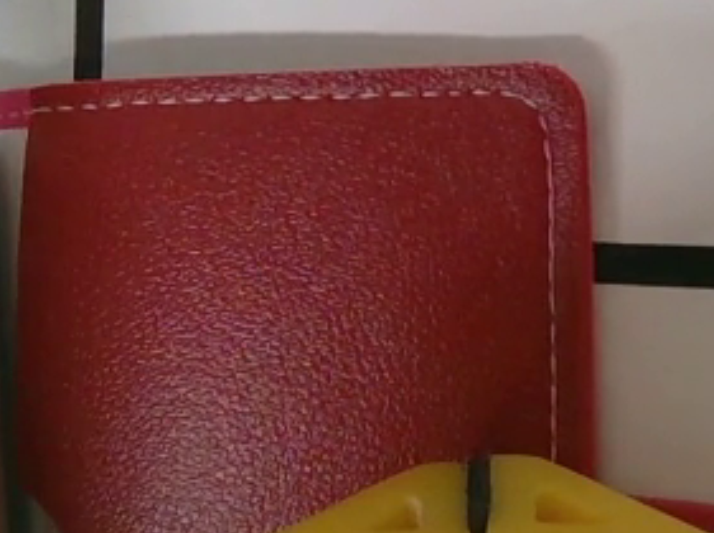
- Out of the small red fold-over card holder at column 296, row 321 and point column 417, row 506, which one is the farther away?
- Between the small red fold-over card holder at column 296, row 321 and point column 417, row 506, the object deeper in the scene is the small red fold-over card holder at column 296, row 321.
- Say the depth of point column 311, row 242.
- Along the camera's viewing axis, point column 311, row 242 is 10.2 cm out.
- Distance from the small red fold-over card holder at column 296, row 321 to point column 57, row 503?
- Going straight from point column 57, row 503 to the small red fold-over card holder at column 296, row 321 covers 3.5 cm.
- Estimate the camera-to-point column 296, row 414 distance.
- From the lens, point column 296, row 414 is about 10.4 cm away.
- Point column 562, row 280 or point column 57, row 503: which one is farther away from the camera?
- Between point column 562, row 280 and point column 57, row 503, the greater distance from the camera belongs to point column 57, row 503.
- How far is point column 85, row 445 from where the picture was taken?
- The range from the camera to point column 85, row 445 is 11.3 cm.
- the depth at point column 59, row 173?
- Seen from the camera, point column 59, row 173 lies at a depth of 11.2 cm.
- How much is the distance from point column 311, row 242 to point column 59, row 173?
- As the crow flies, point column 311, row 242 to point column 59, row 173 is 3.1 cm.
